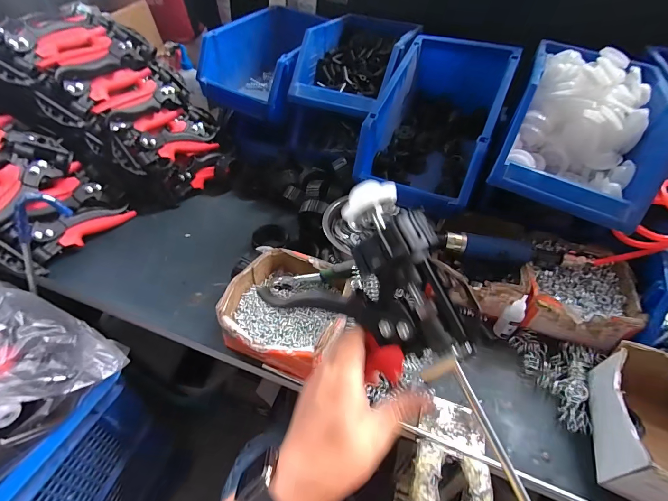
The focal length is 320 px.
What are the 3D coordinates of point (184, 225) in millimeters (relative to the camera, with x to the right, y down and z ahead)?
(-293, -50, 634)

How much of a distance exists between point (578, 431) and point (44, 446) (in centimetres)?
66.3

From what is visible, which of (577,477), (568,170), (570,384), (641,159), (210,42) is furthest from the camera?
(210,42)

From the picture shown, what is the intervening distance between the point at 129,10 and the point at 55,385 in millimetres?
868

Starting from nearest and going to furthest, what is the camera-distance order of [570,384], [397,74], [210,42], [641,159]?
[570,384] → [641,159] → [397,74] → [210,42]

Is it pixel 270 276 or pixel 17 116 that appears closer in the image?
pixel 270 276

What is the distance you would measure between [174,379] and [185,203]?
38.8 cm

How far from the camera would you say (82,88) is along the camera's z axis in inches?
22.66

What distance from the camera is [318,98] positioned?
2.156 ft

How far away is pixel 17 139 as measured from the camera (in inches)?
20.23

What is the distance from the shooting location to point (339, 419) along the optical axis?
23.7 cm

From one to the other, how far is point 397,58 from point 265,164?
0.342 metres

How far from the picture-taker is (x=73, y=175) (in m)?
0.571

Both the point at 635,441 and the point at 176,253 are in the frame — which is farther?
the point at 176,253

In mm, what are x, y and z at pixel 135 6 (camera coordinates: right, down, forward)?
(-489, -603, 800)

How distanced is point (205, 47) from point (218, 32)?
0.161 feet

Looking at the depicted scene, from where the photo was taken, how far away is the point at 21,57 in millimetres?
525

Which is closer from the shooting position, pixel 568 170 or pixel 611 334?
pixel 611 334

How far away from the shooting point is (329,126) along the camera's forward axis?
2.636 feet

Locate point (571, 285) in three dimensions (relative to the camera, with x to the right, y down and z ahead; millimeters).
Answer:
(368, 55, 501)

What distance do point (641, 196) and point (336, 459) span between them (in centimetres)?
50.2

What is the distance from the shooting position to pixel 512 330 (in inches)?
18.19

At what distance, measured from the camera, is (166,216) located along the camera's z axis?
2.129ft
